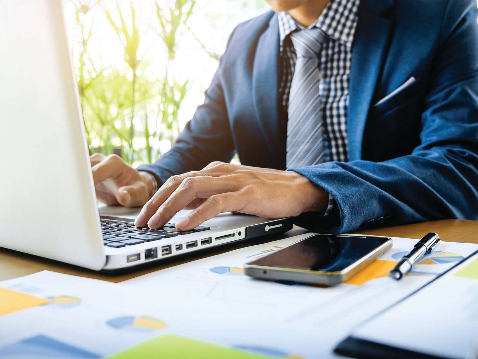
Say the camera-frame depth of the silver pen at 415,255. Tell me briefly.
Roughly 18.1 inches.

